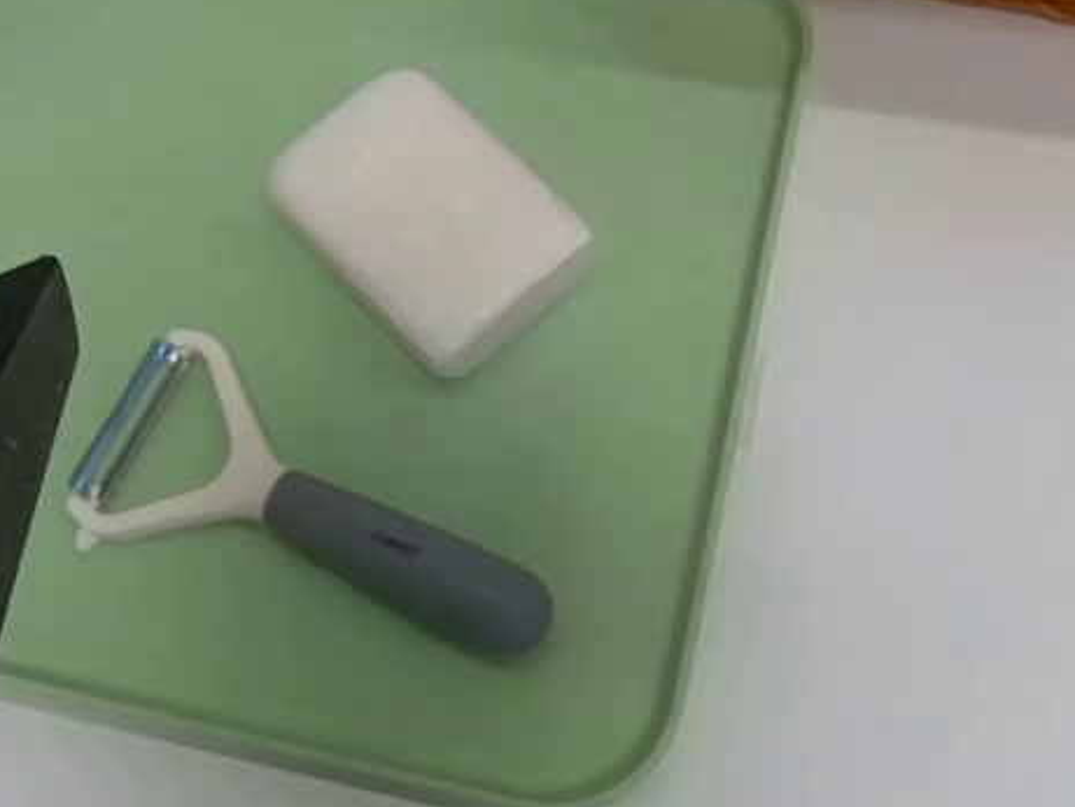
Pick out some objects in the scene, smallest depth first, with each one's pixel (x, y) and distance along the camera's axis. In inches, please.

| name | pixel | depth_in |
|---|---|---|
| gray handled peeler | [460, 591] | 15.7 |
| white block | [439, 229] | 17.1 |

